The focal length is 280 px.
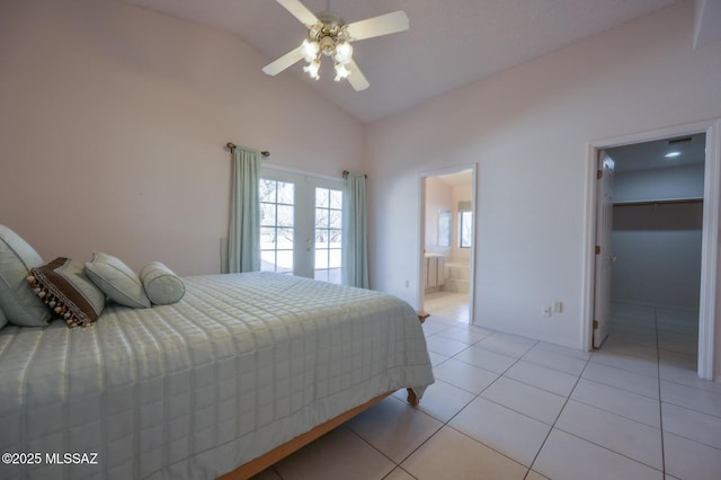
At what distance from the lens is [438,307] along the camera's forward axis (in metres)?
4.57

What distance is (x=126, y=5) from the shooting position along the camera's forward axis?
109 inches

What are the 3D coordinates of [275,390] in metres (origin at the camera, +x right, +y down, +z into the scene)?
(-0.37, 0.65, 1.22)

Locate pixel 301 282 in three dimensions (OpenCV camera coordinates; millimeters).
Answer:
(-508, 363, 2434)

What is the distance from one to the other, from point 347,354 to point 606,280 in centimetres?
327

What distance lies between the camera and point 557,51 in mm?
2957

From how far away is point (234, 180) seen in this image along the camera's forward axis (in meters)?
3.42

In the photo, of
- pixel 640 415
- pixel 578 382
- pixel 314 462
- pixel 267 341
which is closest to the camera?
pixel 267 341

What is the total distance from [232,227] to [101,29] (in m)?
2.15

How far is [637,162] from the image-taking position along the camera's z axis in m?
4.44

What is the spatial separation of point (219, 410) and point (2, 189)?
9.43ft

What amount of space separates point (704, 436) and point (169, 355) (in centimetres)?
283

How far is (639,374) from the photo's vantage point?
2365 mm

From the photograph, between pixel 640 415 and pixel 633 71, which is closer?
pixel 640 415

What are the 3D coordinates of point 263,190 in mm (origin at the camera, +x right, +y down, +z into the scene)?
(-1299, -653, 3775)

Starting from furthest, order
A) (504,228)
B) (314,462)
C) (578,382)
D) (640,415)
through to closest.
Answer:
(504,228) → (578,382) → (640,415) → (314,462)

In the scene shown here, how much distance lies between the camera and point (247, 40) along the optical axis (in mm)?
3486

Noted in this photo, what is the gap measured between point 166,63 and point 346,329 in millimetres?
3397

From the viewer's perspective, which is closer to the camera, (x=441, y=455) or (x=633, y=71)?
(x=441, y=455)

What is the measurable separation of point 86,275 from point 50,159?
72.3 inches

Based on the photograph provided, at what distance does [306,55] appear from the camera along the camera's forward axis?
2057 millimetres

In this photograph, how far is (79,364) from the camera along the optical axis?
88 cm

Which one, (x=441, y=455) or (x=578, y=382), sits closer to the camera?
(x=441, y=455)
